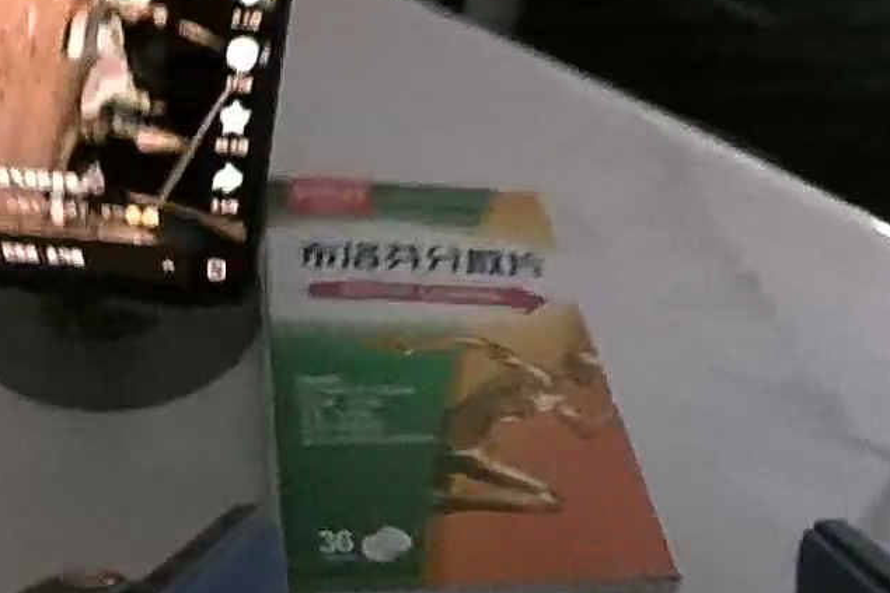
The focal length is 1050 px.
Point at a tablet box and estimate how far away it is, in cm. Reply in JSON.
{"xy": [456, 415], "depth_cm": 24.2}
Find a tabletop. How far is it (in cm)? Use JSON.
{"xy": [815, 260], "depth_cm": 37.4}
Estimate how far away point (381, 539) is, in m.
0.209
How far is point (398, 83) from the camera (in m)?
0.403
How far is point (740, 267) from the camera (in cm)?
35.9
